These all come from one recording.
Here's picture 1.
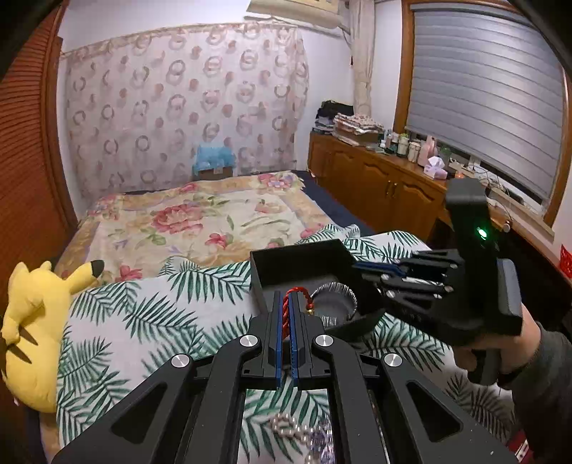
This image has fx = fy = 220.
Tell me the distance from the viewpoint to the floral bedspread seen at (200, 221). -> About 956 mm
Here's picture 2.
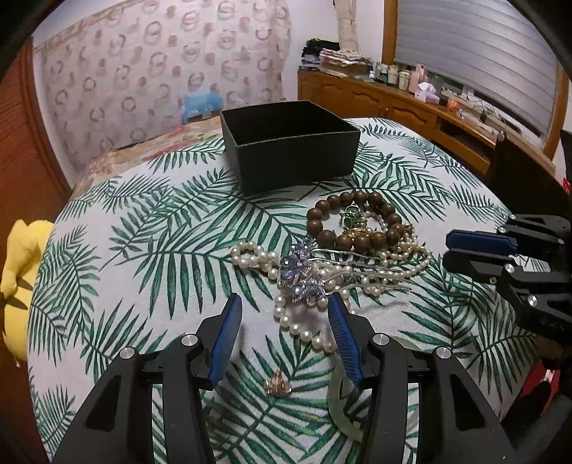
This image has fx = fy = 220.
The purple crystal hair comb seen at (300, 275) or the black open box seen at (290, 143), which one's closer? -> The purple crystal hair comb
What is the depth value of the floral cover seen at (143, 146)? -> About 1019 mm
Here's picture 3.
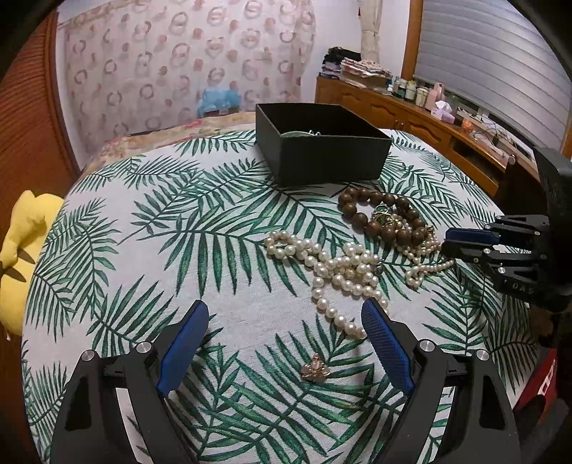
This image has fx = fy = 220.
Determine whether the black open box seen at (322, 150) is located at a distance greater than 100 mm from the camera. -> Yes
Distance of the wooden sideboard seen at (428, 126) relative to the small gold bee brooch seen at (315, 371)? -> About 1436 mm
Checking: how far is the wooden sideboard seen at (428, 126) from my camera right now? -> About 978 mm
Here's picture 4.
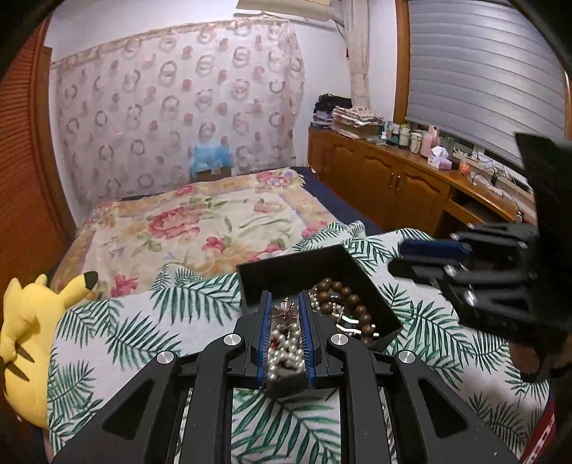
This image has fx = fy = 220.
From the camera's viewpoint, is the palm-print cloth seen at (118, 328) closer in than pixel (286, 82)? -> Yes
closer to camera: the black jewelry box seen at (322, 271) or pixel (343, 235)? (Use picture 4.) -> The black jewelry box seen at (322, 271)
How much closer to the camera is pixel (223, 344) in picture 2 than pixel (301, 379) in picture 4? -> 74 mm
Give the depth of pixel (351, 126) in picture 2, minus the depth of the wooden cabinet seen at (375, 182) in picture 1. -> -1253 mm
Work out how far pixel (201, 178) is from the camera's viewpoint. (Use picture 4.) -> About 1661 mm
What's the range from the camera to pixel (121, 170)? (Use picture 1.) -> About 1482 mm
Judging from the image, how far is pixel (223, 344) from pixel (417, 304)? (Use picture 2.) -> About 139 mm
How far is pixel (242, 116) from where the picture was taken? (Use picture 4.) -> About 1700 mm
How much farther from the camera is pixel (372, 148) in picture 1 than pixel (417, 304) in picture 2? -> 1353 mm
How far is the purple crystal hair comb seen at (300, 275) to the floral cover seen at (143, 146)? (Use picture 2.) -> About 1368 mm
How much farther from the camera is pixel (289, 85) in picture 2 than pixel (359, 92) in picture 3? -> 427 mm
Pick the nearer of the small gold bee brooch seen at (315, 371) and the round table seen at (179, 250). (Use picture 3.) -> The small gold bee brooch
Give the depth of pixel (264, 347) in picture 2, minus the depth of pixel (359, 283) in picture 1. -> -141 mm
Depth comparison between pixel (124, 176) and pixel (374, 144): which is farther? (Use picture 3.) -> Pixel (124, 176)
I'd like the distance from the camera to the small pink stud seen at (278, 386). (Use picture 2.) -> About 105 mm
